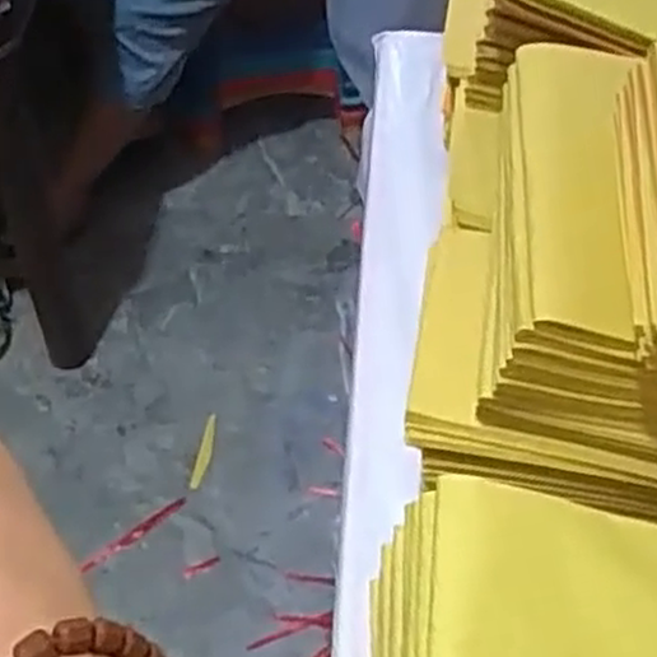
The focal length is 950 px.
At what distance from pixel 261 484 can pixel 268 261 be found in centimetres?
44.2

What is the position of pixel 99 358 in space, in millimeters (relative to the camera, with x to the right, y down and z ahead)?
(-397, 50, 1637)

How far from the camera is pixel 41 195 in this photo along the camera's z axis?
1.595m

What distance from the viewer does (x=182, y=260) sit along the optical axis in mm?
1774

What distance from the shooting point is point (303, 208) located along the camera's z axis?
1.838 m

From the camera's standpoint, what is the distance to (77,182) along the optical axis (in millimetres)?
1628

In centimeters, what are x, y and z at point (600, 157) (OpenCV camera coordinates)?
(11.6, -7.4, 41.4)

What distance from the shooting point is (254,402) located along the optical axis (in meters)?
1.578

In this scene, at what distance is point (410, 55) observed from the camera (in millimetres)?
706

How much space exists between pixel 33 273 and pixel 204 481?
47.5 cm

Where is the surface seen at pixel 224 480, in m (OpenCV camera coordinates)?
(-0.165, 0.232, 1.516)

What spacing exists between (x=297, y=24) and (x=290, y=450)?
0.803m

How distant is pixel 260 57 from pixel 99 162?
1.341 ft

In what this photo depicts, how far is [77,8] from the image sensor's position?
1.493 metres

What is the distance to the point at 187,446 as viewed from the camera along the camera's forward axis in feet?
5.070

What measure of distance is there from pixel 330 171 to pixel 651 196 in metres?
1.620

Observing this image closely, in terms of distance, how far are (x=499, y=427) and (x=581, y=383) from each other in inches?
1.87

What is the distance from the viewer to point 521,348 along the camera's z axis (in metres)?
0.402
